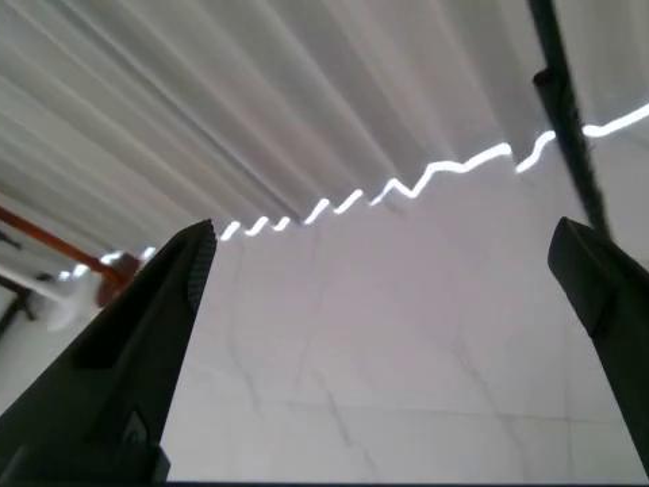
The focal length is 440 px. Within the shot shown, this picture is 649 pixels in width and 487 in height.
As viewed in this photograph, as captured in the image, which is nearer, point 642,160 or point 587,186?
point 587,186

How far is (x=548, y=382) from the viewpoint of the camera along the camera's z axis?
3.226 feet

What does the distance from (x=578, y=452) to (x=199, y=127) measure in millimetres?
1457

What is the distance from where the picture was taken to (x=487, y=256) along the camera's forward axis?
1.27 meters

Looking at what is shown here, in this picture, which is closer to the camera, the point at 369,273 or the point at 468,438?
the point at 468,438

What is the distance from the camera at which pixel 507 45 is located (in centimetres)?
112.8

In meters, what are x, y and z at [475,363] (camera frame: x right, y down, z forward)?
(0.391, 0.310, 1.117)

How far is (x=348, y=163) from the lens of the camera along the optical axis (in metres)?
1.57

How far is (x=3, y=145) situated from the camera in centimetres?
193.0

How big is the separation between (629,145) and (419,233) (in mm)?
649

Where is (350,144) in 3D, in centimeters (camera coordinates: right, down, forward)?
(9.2, -33.8, 149.9)

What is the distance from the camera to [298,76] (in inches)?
51.69

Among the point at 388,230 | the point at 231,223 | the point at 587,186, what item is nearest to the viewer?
the point at 587,186

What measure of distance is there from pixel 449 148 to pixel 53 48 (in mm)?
1299

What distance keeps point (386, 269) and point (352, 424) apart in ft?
1.66

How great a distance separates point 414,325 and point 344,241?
0.50 metres

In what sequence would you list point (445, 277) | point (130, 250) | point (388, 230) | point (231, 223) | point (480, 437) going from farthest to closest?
1. point (130, 250)
2. point (231, 223)
3. point (388, 230)
4. point (445, 277)
5. point (480, 437)

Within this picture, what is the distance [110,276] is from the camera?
2.67 meters

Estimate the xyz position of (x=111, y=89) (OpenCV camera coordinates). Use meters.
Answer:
(-0.718, -0.519, 1.521)

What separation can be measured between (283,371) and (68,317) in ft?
6.35

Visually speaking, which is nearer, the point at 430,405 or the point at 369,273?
the point at 430,405

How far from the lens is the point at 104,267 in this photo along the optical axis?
2.67m

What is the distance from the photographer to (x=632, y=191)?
1101mm
